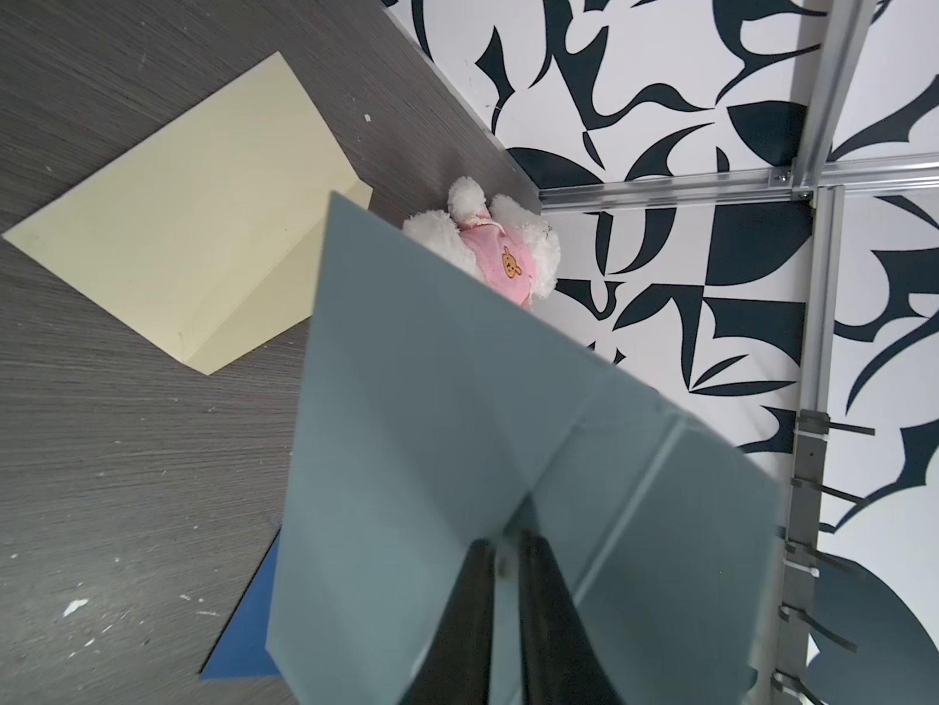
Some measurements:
Okay, the envelope at 185,236 versus the plush bunny at 502,245: which one's closer to the camera? -> the envelope
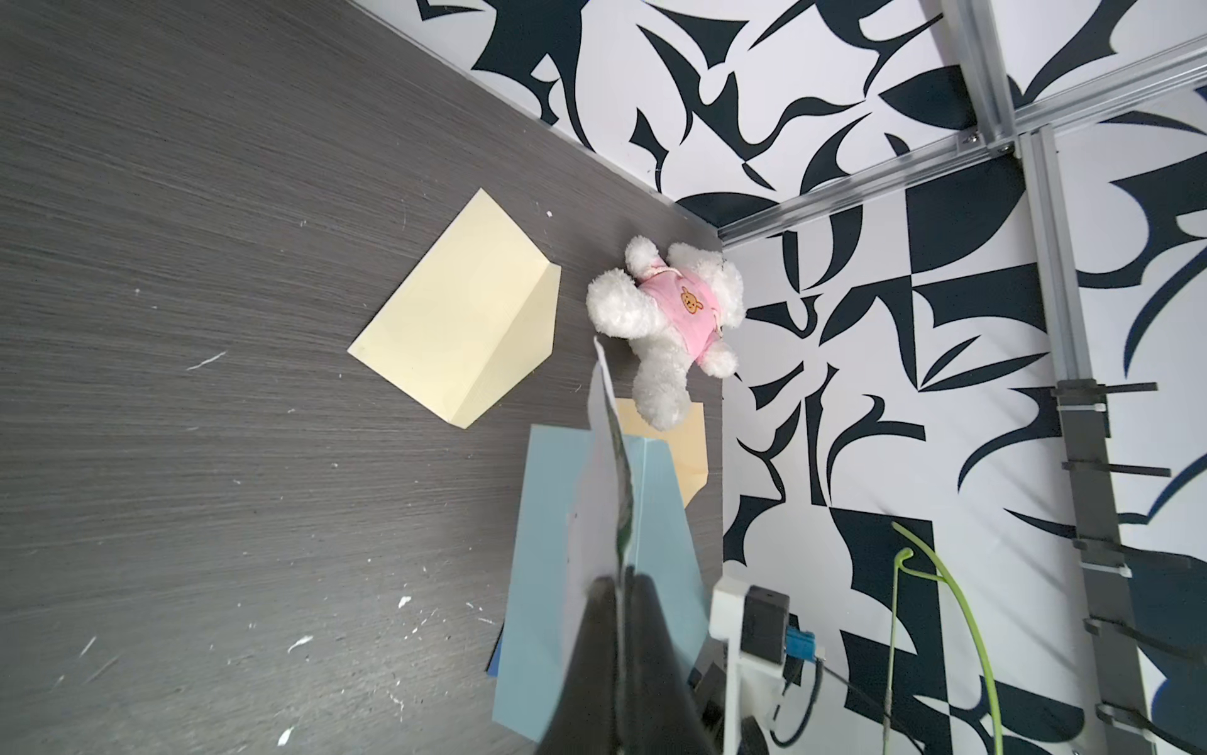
Okay, the plush bunny at 672,310 versus the paper at 459,334: which one's closer to the camera? -> the paper
